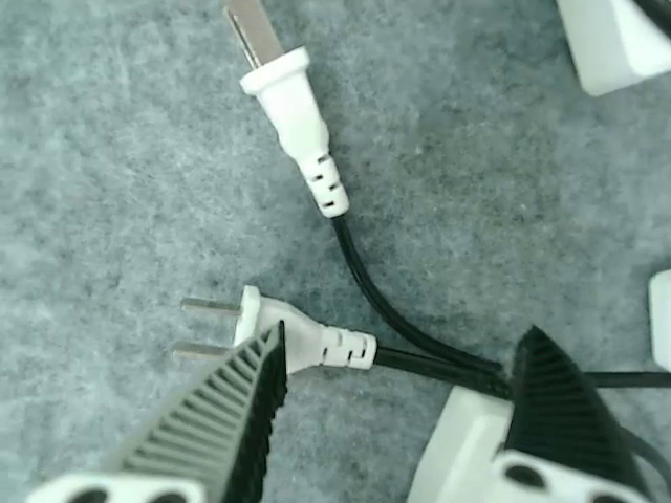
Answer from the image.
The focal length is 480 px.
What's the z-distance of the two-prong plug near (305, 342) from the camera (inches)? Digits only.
4.5
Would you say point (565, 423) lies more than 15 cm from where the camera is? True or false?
False
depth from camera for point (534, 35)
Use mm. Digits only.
103
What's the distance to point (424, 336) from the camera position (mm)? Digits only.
123
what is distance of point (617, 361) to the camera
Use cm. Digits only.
12.9
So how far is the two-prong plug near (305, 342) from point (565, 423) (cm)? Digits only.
5.7
